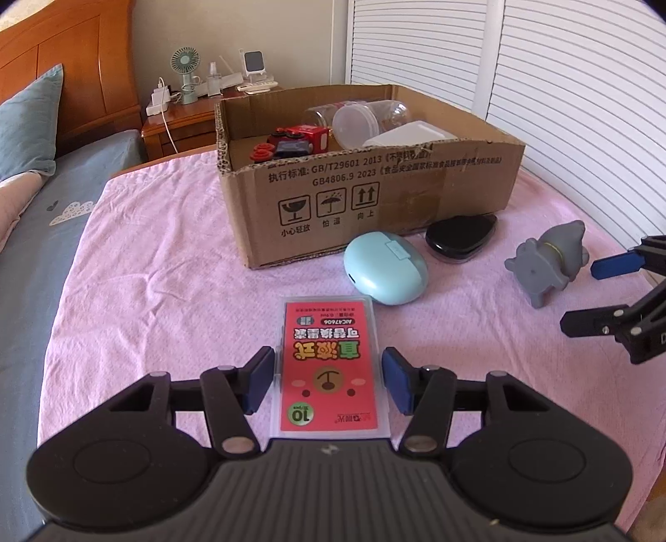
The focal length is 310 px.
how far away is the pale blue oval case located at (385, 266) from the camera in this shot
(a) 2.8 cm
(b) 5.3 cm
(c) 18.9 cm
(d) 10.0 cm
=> (c)
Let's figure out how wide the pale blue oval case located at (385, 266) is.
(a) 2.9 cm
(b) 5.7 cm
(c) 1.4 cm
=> (b)
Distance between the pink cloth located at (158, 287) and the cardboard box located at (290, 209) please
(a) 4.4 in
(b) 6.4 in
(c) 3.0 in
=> (a)
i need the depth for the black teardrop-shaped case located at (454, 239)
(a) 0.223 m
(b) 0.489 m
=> (a)
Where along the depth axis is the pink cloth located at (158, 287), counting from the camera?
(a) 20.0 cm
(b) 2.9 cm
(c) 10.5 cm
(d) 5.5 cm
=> (a)
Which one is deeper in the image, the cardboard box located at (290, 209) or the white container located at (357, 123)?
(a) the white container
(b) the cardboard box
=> (a)
